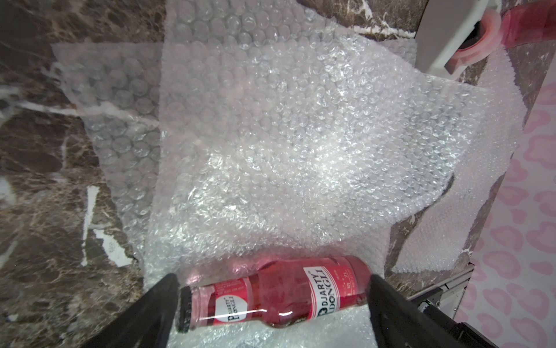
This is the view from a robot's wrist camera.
Let me know the depth of the surface at column 248, row 285. Roughly is fine. Write numbers in words.
Answer: Sixteen centimetres.
How far is the surface at column 325, row 313 from me, looking through this camera? Roughly is fine. Write numbers in words.
Answer: Nineteen centimetres.
how far away is the surface at column 468, row 298 from the camera in this shot
Roughly is fine. Write numbers in words.
Answer: Sixty-four centimetres.
The surface at column 107, row 143 is how far from the camera? Roughly is fine. Write numbers in words.
Answer: Twelve centimetres.
Along the viewing direction, how far away is the surface at column 334, row 158? Roughly is fine. Write numbers in words.
Answer: Twenty-one centimetres.
